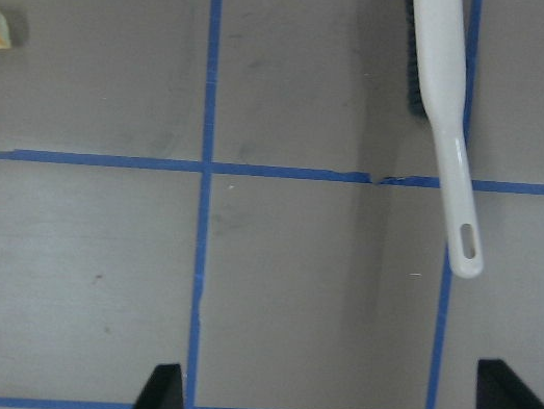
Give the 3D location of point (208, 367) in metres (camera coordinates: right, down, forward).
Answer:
(-0.061, 0.159, 0.474)

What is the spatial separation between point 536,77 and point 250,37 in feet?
0.89

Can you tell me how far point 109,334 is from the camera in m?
0.47

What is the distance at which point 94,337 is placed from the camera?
18.49 inches

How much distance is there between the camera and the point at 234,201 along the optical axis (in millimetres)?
453

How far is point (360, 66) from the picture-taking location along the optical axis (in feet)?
1.44

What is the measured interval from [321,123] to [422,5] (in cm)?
13.1

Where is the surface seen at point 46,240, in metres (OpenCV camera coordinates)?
(-0.209, 0.034, 0.458)

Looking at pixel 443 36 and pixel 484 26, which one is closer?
pixel 443 36

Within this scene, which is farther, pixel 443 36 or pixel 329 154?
pixel 329 154

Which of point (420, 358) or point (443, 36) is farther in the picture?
point (420, 358)

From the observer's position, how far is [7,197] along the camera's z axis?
0.45 m

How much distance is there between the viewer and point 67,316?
0.47 metres

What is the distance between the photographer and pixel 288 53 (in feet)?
1.43

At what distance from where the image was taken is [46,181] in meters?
0.45

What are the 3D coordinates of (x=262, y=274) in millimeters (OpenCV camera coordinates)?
(-9, 67, 462)

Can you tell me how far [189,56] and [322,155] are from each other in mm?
151

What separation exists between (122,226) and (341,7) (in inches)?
11.24

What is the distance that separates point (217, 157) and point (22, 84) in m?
0.19

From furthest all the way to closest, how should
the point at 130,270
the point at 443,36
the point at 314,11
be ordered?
the point at 130,270, the point at 314,11, the point at 443,36

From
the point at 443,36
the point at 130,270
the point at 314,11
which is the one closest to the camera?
the point at 443,36

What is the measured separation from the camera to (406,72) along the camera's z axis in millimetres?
439

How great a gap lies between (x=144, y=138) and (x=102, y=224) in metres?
0.09
